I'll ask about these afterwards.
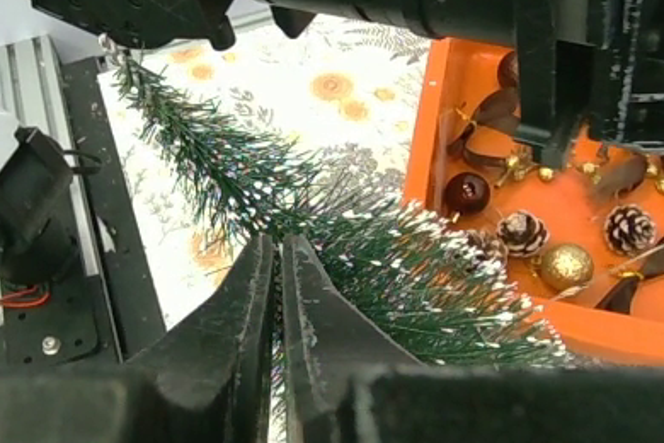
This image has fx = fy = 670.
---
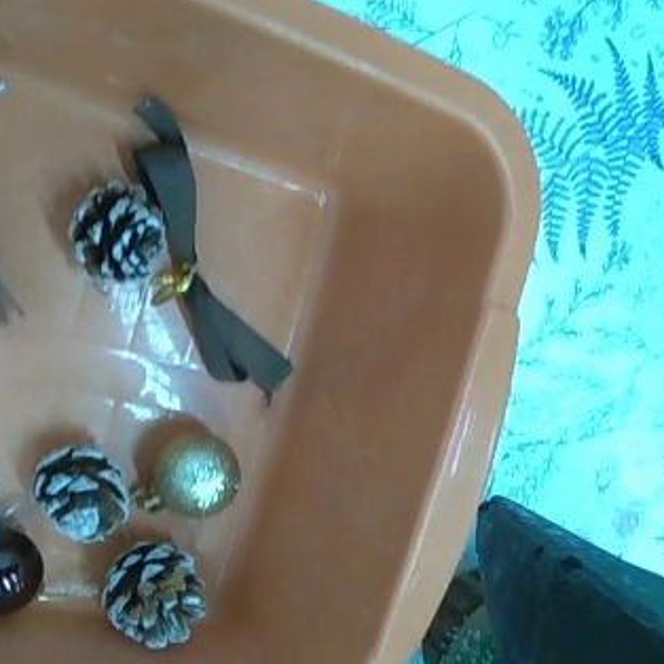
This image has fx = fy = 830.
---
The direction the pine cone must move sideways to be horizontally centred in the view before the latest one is left.
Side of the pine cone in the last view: left.
